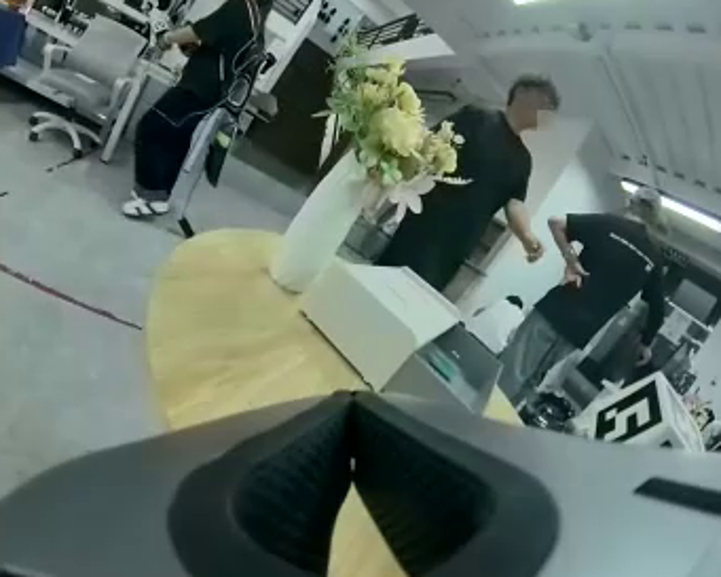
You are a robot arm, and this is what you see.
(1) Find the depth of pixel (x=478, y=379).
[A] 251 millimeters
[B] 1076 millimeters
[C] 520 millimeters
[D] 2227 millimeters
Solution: C
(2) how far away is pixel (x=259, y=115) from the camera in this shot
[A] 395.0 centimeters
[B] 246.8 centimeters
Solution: A
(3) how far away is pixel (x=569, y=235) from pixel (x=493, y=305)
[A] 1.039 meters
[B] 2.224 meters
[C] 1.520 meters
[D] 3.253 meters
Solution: C
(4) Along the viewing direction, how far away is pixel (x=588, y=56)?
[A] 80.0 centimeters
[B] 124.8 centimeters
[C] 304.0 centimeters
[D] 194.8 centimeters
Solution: D
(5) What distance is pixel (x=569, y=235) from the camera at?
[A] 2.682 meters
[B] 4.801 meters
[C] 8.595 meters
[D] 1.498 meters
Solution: D
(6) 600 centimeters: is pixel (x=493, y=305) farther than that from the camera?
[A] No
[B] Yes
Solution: A
